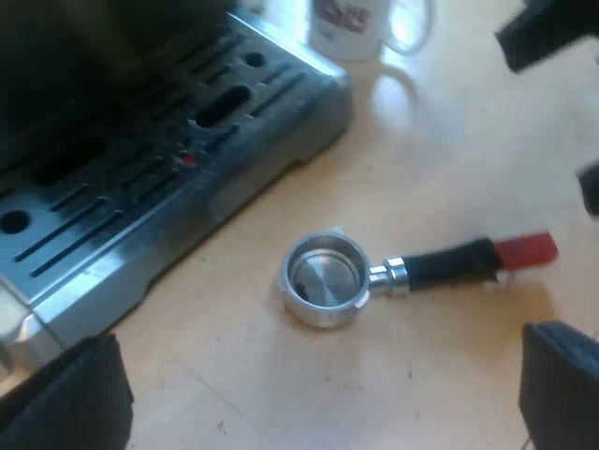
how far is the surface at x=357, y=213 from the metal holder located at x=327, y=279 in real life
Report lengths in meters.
0.084
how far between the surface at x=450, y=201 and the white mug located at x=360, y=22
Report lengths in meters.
0.185
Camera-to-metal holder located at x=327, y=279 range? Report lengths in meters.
0.394
